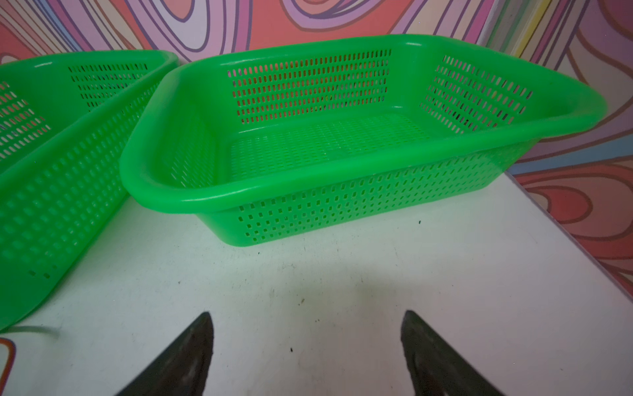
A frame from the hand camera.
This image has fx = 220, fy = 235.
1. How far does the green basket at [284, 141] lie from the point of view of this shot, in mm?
The camera is 335 millimeters from the green basket at [284, 141].
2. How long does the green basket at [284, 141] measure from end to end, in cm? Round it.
Probably 36 centimeters.
